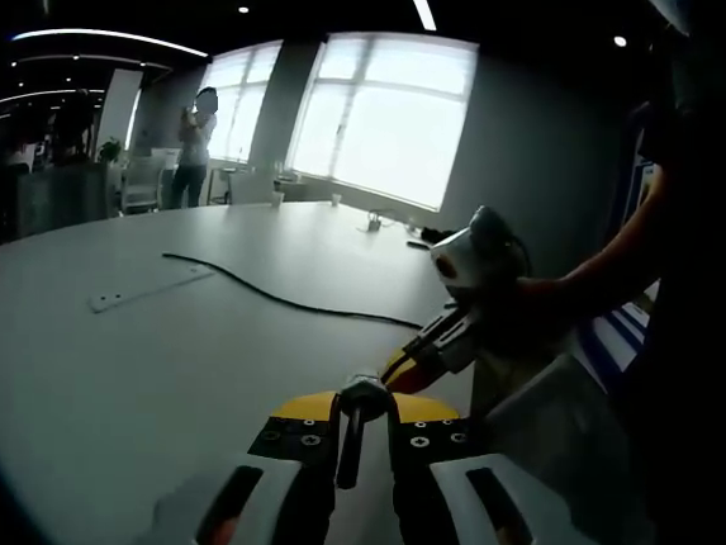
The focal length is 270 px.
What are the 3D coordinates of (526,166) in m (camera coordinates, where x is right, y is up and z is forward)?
(1.389, 0.901, 1.844)

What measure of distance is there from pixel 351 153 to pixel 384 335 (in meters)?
2.49

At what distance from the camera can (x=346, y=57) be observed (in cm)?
232.9

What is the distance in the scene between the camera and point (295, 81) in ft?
8.47

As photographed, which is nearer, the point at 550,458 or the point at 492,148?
the point at 550,458

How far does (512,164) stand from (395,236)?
1384 millimetres

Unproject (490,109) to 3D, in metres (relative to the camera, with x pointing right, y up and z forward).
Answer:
(1.129, 1.438, 1.850)

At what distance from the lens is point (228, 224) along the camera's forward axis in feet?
3.00

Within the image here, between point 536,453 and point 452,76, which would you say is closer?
point 536,453

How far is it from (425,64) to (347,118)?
3.338ft

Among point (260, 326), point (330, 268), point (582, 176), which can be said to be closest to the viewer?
point (260, 326)

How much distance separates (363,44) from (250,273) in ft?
9.91

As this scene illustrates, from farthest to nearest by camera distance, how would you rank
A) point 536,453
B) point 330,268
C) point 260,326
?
1. point 330,268
2. point 260,326
3. point 536,453

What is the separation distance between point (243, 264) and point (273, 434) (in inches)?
24.53

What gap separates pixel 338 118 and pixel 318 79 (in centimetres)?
66.8

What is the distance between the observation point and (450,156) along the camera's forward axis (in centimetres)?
217.1

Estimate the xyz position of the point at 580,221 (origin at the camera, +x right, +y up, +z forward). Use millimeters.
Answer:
(1876, 444, 1712)

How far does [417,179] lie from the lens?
7.737 ft

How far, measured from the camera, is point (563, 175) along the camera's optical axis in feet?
5.59

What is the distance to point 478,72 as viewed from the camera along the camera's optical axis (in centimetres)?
179.1

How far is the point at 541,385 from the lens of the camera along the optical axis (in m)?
0.27

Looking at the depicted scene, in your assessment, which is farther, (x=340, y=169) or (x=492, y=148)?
(x=340, y=169)

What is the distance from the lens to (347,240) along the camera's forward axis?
111.6 centimetres
